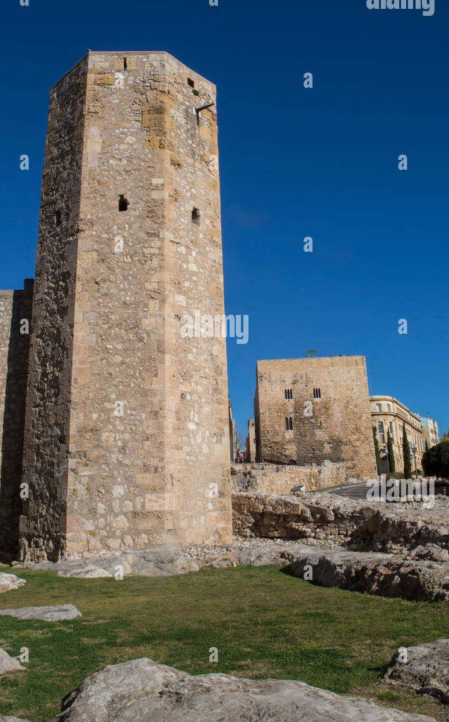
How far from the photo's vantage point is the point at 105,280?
11.6 meters

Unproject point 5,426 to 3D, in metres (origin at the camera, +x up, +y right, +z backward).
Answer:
(-1.50, -4.97, -13.08)

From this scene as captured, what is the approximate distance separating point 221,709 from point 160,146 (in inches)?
442

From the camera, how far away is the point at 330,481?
4076 cm

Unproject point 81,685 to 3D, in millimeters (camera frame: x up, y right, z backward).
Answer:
(-1973, -873, -3526)

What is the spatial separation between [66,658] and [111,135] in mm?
10444

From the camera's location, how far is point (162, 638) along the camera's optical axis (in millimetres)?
5303

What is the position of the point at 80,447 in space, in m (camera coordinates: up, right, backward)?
(-1.63, -2.70, -10.84)

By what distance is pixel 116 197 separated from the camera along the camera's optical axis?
11914 millimetres

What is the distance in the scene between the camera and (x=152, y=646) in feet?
16.4

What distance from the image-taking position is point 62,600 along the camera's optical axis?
736 cm

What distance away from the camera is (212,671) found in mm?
4180

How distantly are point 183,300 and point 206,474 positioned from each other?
356 cm

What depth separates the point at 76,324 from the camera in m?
11.4

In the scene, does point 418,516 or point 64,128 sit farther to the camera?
point 64,128

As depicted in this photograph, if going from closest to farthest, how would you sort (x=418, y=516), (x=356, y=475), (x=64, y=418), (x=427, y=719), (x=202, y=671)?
(x=427, y=719)
(x=202, y=671)
(x=418, y=516)
(x=64, y=418)
(x=356, y=475)

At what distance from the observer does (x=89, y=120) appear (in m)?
12.2

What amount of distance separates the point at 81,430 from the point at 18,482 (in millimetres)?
3084

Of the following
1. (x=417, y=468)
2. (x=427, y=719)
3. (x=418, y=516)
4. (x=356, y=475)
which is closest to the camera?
(x=427, y=719)

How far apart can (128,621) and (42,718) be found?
2.76 metres

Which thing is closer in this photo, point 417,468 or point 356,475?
point 356,475

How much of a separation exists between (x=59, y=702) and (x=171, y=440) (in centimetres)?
735

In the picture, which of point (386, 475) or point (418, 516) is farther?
point (386, 475)
